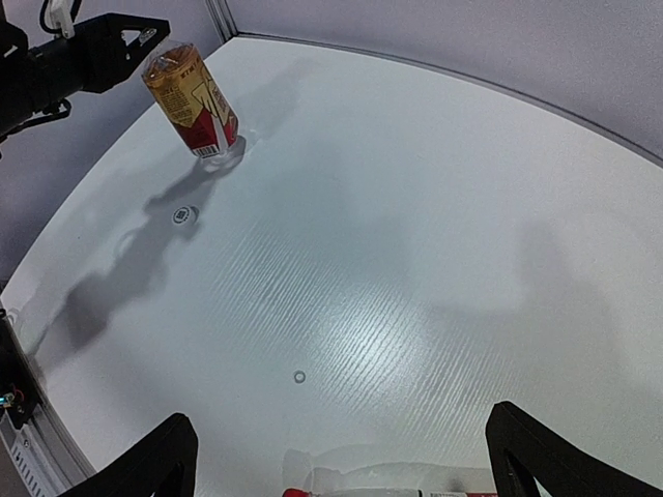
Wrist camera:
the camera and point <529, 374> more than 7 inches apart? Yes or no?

yes

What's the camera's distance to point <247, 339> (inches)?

It's roughly 13.8 inches from the lens.

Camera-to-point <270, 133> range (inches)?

The camera is 19.3 inches from point <270, 133>.

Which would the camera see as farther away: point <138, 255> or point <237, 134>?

That's point <237, 134>.

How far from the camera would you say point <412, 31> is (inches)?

Around 19.0 inches.

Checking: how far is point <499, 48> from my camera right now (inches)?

It's roughly 16.7 inches from the lens.

